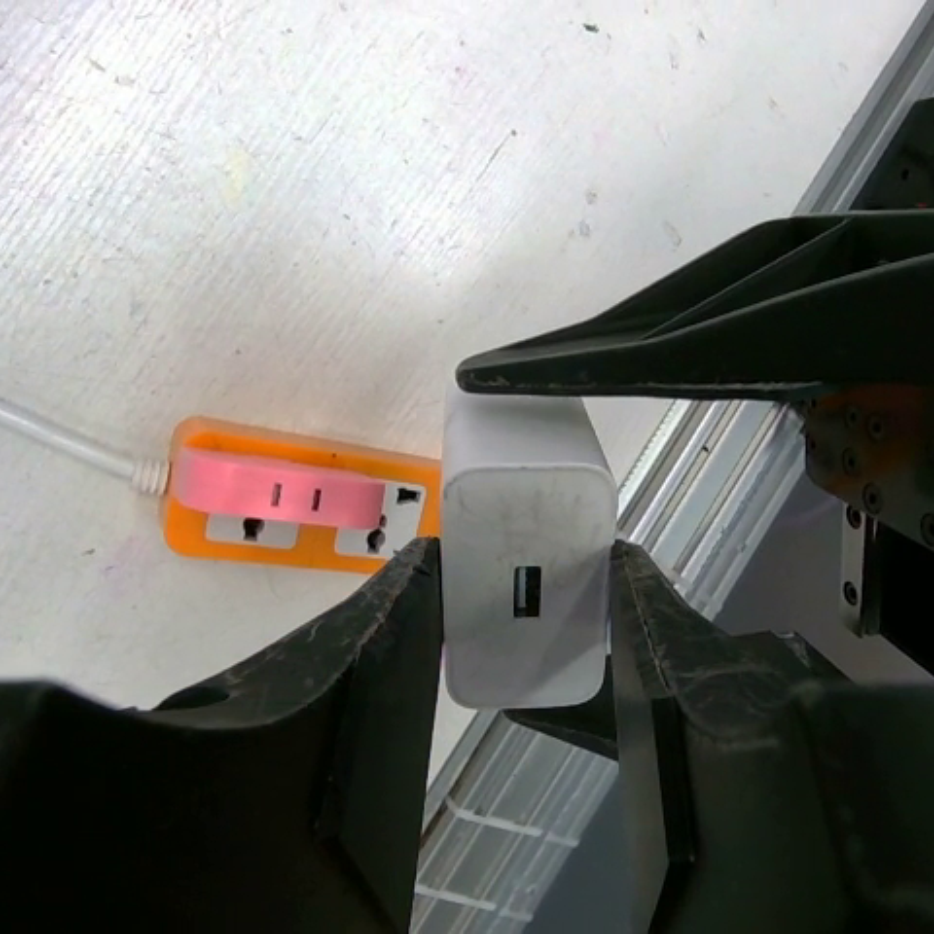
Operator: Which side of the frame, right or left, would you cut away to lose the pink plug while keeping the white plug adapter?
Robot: left
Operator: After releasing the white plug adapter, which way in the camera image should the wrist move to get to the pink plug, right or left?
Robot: left
